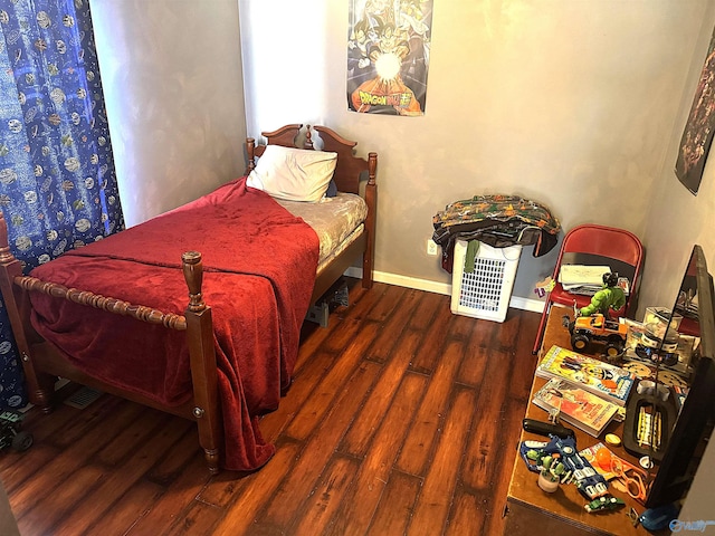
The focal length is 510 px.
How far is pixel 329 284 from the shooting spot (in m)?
2.83

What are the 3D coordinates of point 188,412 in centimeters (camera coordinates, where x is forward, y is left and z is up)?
(190, 63, -54)

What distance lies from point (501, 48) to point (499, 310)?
4.94 ft

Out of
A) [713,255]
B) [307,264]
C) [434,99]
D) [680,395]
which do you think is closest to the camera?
[680,395]

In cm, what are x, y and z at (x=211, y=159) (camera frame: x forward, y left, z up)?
(332, 96, 72)

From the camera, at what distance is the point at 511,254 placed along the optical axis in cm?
286

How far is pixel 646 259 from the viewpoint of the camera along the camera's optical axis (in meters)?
2.66

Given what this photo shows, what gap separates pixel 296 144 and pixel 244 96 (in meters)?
0.50

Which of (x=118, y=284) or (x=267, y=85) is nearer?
(x=118, y=284)

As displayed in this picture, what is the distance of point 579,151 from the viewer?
9.32 ft

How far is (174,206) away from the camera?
3.09 meters

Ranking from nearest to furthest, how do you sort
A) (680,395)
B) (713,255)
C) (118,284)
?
(680,395), (713,255), (118,284)

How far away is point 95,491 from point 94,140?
1.56 meters

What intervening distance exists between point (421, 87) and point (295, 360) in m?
1.78

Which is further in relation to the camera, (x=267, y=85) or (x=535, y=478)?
(x=267, y=85)

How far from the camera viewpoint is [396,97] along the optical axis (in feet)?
10.2

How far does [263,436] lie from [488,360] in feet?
4.18

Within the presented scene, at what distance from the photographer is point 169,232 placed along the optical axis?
254 cm

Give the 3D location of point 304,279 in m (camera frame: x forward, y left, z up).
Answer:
(2.44, 0.26, -0.06)

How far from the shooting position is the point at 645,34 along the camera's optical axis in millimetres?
2531

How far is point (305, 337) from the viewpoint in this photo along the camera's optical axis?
287 cm

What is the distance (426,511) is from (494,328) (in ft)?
4.69
